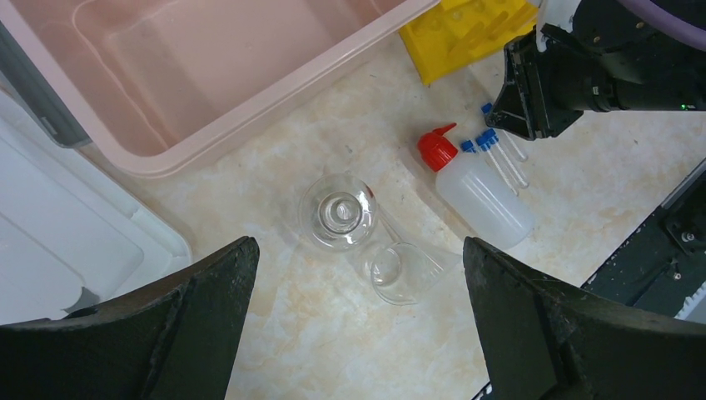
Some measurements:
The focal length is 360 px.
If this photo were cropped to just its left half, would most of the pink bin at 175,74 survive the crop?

Yes.

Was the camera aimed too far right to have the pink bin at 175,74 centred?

Yes.

